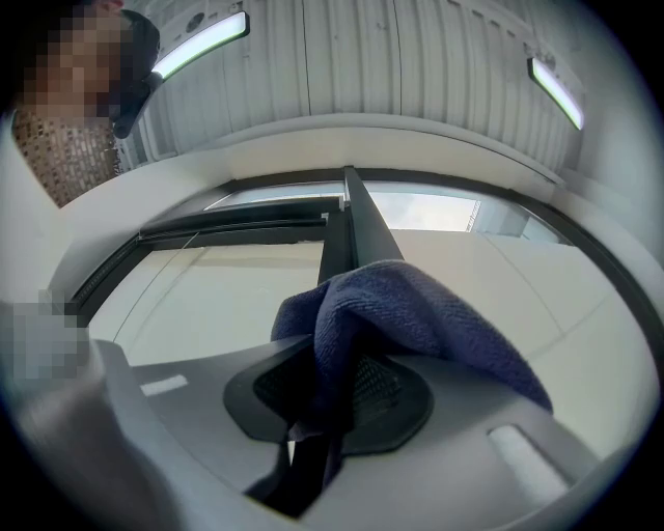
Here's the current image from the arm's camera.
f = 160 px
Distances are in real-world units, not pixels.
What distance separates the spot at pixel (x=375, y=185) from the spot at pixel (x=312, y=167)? Roughly 18.5 in
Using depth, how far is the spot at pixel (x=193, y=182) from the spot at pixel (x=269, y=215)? Roughly 35.7 in
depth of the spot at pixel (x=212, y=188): Roughly 35.6 in
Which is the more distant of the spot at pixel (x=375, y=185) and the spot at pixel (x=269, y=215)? The spot at pixel (x=375, y=185)
